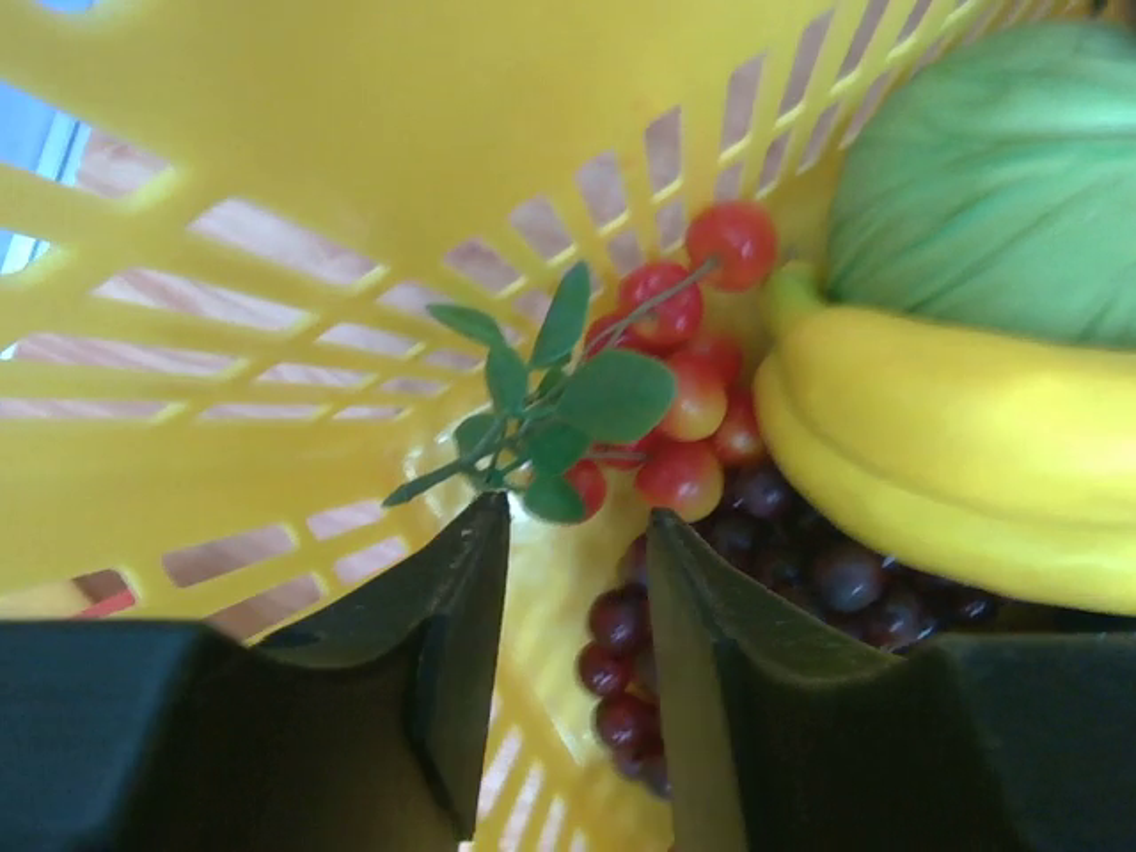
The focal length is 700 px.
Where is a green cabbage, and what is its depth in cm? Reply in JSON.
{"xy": [984, 208], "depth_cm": 15.2}
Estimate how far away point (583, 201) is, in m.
0.168
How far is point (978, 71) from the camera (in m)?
0.158
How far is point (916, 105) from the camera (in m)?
0.168
